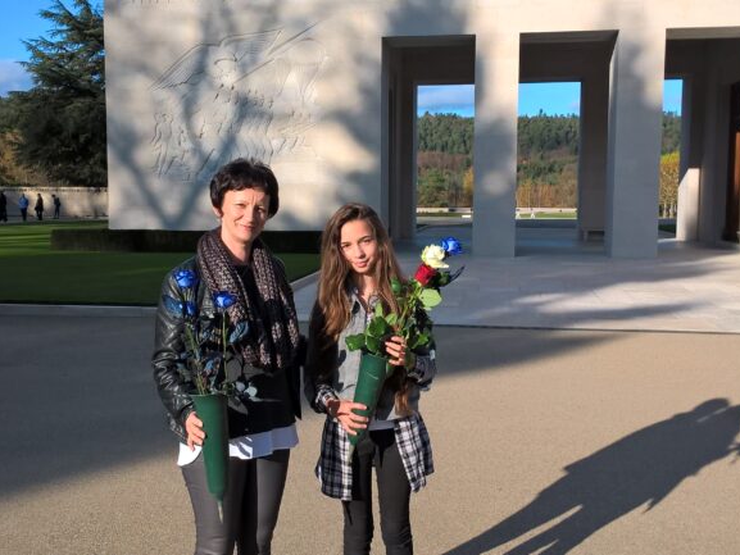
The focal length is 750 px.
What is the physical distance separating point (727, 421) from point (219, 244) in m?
4.22

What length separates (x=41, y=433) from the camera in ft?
15.8

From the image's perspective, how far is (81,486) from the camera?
3.93 m

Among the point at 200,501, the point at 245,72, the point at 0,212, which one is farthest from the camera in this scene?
the point at 0,212

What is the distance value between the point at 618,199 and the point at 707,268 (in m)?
2.99

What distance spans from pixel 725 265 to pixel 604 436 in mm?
13581

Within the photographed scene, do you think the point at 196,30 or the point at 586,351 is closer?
the point at 586,351

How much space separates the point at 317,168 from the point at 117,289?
8981 millimetres

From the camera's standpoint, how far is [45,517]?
355 cm

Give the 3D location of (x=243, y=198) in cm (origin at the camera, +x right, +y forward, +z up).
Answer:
(-39, 232, 25)

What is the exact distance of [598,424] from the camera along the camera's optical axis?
16.7 feet

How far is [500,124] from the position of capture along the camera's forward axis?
61.9 ft

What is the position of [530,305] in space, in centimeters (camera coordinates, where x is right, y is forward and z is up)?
(225, 1066, -40)

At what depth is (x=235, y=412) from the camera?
2.33 meters

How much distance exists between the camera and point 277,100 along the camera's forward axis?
1942 cm

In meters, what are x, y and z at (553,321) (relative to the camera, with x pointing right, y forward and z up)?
(2.25, 9.36, -0.54)

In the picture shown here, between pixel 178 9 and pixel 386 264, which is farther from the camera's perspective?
pixel 178 9

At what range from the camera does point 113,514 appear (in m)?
3.59

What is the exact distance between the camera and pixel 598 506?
3741 mm

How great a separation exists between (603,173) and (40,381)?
22388 millimetres

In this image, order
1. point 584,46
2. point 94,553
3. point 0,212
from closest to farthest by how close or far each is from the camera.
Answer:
point 94,553 → point 584,46 → point 0,212

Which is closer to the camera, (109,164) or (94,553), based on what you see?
(94,553)

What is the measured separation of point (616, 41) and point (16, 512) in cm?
1828
